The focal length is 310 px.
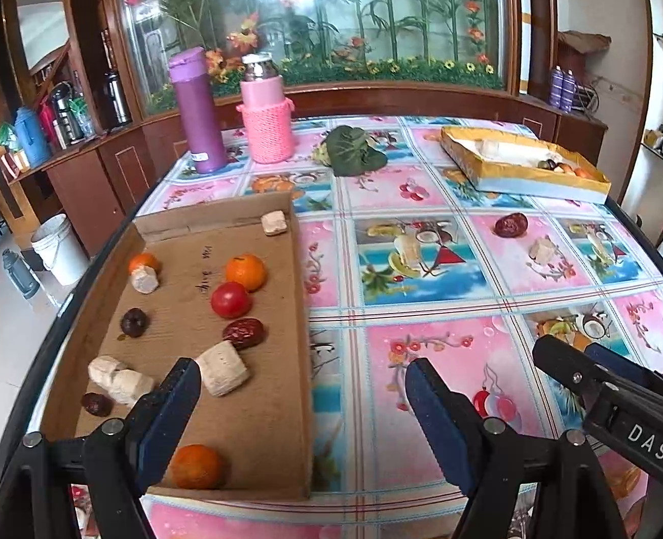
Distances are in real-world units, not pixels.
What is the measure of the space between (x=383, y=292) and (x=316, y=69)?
1269 millimetres

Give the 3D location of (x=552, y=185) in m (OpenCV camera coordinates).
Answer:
(0.338, -0.128, 0.374)

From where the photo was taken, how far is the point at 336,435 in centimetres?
18.1

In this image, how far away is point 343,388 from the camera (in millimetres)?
206

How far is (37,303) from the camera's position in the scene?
4.327 feet

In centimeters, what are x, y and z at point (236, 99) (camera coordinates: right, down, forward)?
(-39.2, -73.5, 115.2)

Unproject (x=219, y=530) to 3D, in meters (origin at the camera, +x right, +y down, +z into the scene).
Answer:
(-0.063, 0.157, 0.129)

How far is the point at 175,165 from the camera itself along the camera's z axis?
519 mm

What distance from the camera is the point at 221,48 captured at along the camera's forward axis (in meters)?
1.03

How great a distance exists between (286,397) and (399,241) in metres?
0.20

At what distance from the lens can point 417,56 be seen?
1.14 meters

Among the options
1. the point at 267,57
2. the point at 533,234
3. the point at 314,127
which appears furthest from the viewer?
the point at 314,127

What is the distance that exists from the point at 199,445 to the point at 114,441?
11.4 cm

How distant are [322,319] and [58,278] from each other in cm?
201.6

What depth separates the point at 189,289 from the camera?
0.28 m

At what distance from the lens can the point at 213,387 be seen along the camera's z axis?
18.2 centimetres

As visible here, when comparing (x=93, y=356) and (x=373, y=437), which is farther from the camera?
(x=93, y=356)

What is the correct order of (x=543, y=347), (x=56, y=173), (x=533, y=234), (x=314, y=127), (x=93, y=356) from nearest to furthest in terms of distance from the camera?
(x=543, y=347), (x=93, y=356), (x=533, y=234), (x=314, y=127), (x=56, y=173)

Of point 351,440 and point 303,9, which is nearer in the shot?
point 351,440

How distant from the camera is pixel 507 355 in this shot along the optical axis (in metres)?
0.21

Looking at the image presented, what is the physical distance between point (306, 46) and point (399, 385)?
1.39m

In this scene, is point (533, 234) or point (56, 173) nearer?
point (533, 234)

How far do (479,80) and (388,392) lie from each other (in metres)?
1.53
